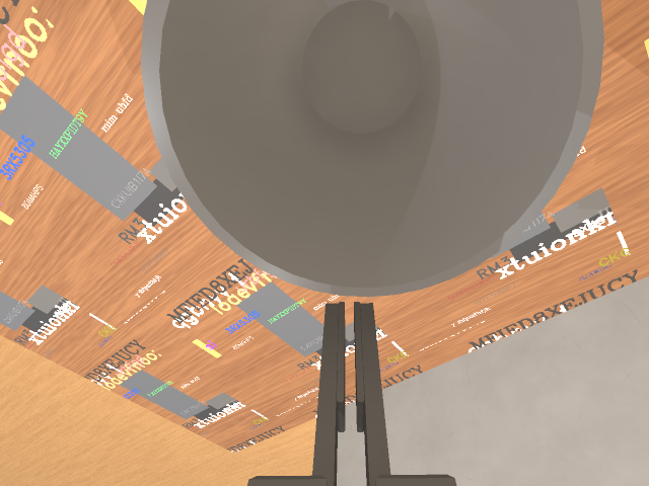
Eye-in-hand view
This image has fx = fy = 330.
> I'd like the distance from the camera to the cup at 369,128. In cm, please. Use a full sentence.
The cup at 369,128 lies at roughly 15.1 cm from the camera.
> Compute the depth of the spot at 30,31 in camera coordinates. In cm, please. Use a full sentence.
The camera is separated from the spot at 30,31 by 14.8 cm.
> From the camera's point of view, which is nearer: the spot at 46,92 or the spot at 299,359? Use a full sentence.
Comparing the spot at 46,92 and the spot at 299,359, the smaller distance from the camera belongs to the spot at 46,92.
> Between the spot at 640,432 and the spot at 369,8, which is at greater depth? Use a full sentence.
As for the spot at 640,432 and the spot at 369,8, the farther away is the spot at 640,432.
